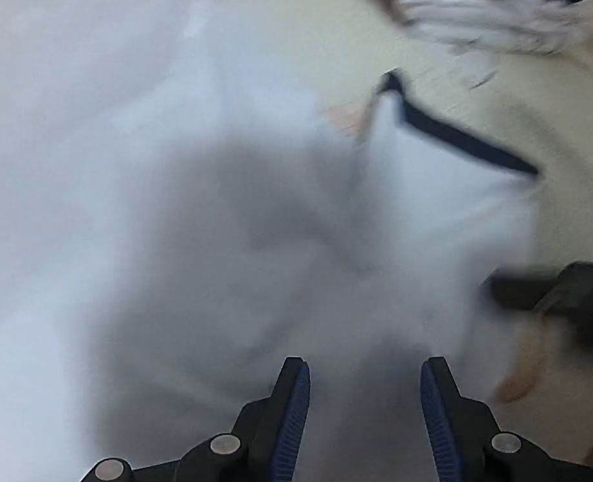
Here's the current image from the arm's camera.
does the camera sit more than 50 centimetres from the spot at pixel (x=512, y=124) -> no
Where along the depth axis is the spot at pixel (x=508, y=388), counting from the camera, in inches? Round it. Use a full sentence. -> Along the camera's viewing axis, the spot at pixel (x=508, y=388) is 6 inches out.
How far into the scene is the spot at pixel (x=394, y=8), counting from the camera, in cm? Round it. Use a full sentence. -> The depth of the spot at pixel (x=394, y=8) is 26 centimetres.
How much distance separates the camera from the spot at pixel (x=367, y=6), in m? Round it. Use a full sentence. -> The camera sees the spot at pixel (x=367, y=6) at a depth of 0.26 metres.
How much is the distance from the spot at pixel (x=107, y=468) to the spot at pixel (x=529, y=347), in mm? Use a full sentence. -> A straight line from the spot at pixel (x=107, y=468) to the spot at pixel (x=529, y=347) would be 170 millimetres long.
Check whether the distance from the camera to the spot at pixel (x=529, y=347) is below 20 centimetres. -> yes
